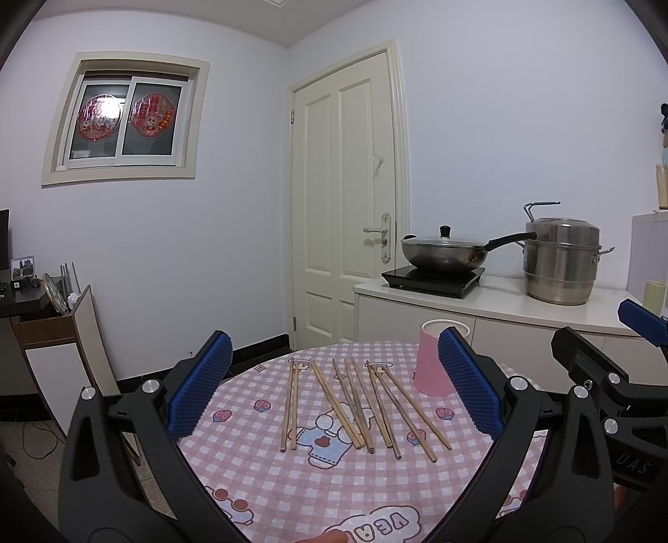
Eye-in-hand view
[request] What is the depth value of the chopsticks at (359, 407), in centimetres?
[reply] Approximately 33.7 centimeters
[request] Need the closer of point (327, 432) and point (315, 458) to the camera.
[reply] Point (315, 458)
[request] How far is it from the chopsticks at (359, 407) over to point (535, 289), in centimetres?
[reply] Approximately 61.7 centimeters
